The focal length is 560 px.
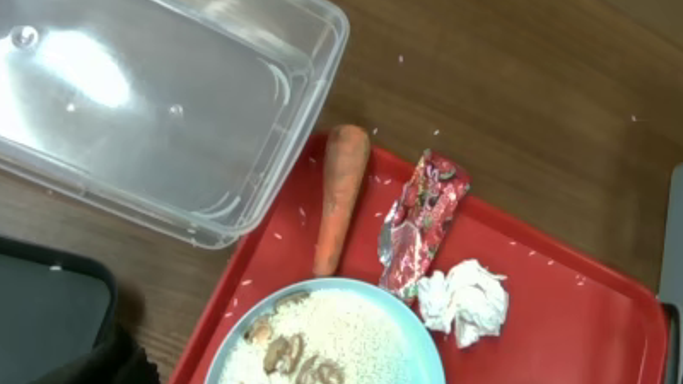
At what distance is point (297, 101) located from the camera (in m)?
0.484

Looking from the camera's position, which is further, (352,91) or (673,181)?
(673,181)

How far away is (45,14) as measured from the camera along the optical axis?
460 mm

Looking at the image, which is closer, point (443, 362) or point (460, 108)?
point (443, 362)

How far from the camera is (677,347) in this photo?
49.5cm

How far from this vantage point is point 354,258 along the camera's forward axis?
46.7cm

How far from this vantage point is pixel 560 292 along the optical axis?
504 mm

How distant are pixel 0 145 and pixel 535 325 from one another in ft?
1.460

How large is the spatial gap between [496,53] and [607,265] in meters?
0.240

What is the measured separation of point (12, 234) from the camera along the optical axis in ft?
1.377

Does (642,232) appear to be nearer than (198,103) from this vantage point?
No

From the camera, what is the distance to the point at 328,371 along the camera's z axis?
434 mm

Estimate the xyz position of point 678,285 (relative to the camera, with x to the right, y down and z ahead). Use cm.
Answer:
(33.5, 9.5, 51.3)

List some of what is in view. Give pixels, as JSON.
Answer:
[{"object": "clear tub", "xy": [96, 65]}]

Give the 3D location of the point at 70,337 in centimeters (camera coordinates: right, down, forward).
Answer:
(-17.9, 9.7, 40.4)

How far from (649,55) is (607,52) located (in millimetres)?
64

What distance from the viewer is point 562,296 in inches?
19.83

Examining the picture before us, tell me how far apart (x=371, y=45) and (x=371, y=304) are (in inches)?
9.50
